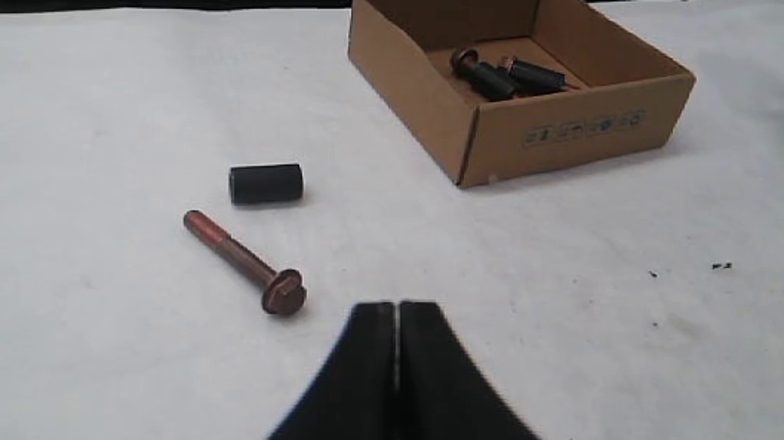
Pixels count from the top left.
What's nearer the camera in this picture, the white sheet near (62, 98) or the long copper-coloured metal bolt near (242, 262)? Looks like the long copper-coloured metal bolt.
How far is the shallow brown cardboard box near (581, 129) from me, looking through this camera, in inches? Somewhere near 15.6 inches.
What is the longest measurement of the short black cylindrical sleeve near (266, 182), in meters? Best guess, 0.034 meters.
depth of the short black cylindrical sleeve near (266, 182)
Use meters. The short black cylindrical sleeve near (266, 182) sits about 0.343 meters away.
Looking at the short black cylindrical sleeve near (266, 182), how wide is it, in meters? That'd be about 0.018 meters.
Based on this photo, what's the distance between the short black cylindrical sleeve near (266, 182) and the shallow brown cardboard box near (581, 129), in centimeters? Around 17.3 centimeters.
